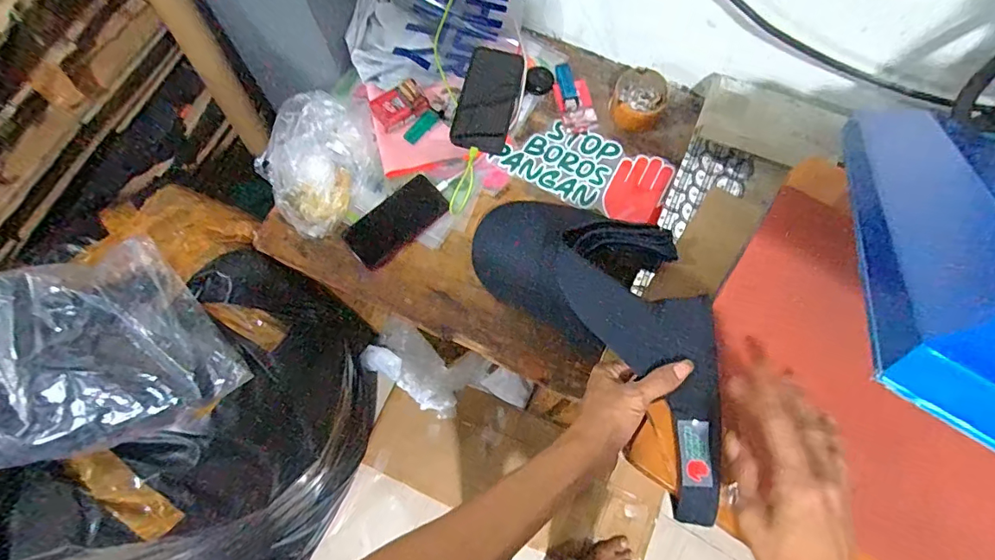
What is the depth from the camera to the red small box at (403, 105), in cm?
74.9
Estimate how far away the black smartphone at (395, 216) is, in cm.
69.9
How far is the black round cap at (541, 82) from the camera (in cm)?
77.2
